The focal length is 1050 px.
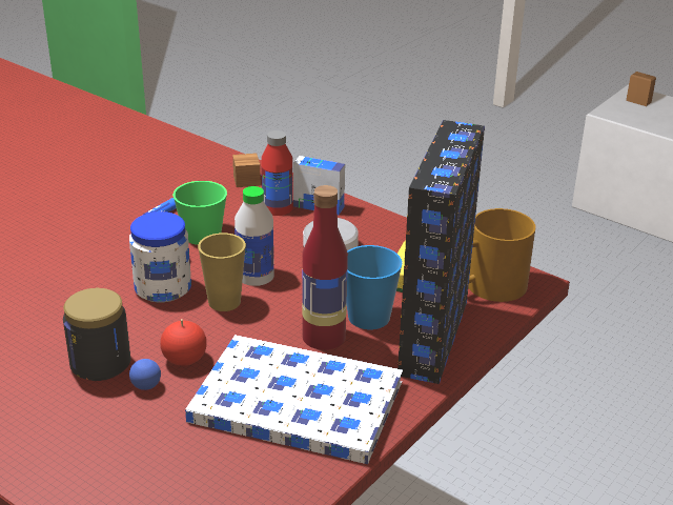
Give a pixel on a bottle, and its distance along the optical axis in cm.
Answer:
[256,237], 151.9 cm

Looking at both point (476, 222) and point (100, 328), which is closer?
point (100, 328)

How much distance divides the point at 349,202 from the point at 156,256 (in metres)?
0.419

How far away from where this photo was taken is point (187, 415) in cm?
130.3

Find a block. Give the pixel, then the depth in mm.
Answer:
(246, 169), 1801 mm

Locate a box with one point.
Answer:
(439, 248)

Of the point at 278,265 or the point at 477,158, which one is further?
the point at 278,265

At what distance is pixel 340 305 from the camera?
1408 mm

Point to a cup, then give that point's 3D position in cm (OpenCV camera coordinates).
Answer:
(371, 293), at (4.8, 5.5, 143.3)

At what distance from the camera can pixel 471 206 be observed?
1.393 meters

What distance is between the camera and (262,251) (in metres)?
1.536

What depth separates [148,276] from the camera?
149.5cm

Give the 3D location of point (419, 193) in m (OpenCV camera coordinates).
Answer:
(0.097, -0.070, 1.239)

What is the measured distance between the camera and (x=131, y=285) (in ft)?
5.117

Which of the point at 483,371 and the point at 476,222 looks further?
the point at 476,222

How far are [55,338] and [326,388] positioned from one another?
0.393 metres

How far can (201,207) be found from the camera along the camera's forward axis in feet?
5.274

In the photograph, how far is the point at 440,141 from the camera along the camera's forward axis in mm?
1341

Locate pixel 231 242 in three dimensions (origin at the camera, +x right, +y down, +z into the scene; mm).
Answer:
(-149, -14, 1505)

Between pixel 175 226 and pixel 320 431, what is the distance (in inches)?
15.57

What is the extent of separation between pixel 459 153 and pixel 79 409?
57.4cm
